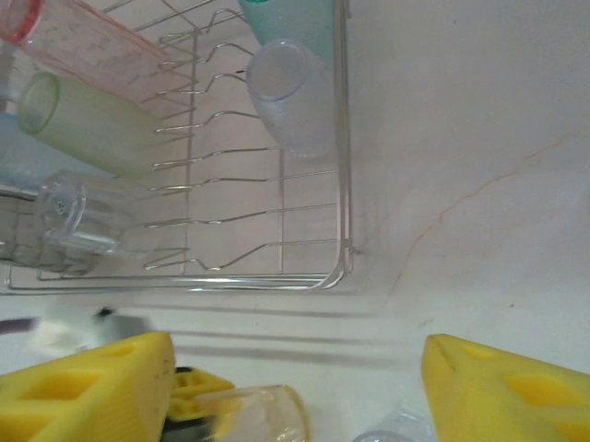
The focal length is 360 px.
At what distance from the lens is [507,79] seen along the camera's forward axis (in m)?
0.284

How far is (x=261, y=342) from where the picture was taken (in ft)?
1.108

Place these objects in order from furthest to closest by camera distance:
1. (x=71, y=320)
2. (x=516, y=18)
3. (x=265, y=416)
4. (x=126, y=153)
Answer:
1. (x=71, y=320)
2. (x=126, y=153)
3. (x=516, y=18)
4. (x=265, y=416)

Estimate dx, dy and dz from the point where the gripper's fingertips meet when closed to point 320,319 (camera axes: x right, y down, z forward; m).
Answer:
(0.022, 0.053, 0.224)

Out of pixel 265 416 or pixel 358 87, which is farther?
pixel 358 87

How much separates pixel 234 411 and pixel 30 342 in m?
0.396

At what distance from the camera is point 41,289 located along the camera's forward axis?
48.0 centimetres

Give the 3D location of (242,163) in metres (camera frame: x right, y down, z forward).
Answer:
(-0.052, -0.060, 0.378)

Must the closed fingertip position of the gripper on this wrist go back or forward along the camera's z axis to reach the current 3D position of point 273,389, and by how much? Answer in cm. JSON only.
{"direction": "forward", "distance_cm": 17.2}

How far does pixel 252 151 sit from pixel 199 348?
0.683 ft

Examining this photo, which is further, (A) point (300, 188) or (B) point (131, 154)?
(B) point (131, 154)

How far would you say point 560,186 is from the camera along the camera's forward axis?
258 mm

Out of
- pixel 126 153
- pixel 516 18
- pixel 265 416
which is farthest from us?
pixel 126 153

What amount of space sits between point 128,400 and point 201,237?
32.2cm

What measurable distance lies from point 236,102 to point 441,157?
221 millimetres

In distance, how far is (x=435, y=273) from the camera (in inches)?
11.20

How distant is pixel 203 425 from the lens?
222 mm

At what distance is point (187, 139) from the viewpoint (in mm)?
415

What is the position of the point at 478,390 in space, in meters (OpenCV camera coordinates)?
(0.035, 0.032, 0.067)

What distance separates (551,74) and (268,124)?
0.714 feet

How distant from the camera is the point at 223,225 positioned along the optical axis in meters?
0.377

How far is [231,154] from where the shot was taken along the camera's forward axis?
38.6 cm

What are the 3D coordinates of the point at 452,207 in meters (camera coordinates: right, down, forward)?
(0.126, -0.011, 0.287)

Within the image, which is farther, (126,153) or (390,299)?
(126,153)

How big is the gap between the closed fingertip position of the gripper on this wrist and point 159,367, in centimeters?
3.4

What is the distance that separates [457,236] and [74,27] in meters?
0.368

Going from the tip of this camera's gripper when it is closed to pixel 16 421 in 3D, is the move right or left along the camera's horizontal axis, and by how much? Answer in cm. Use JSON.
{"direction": "left", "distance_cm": 4.6}
